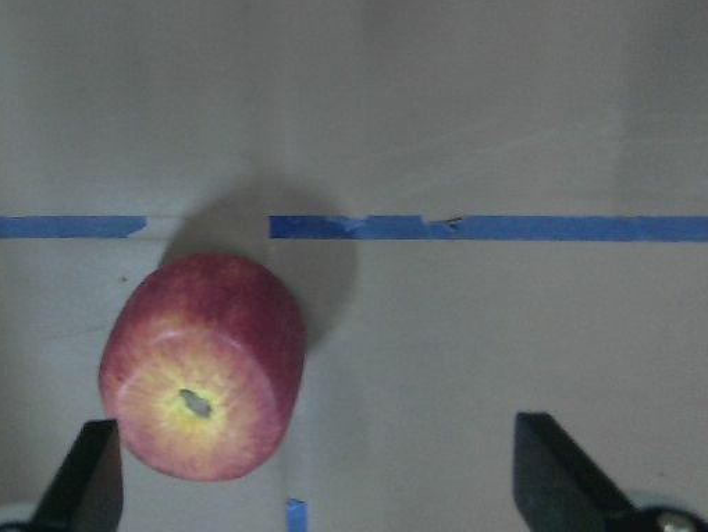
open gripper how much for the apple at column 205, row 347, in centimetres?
6.7cm
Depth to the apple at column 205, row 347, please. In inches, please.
8.4in
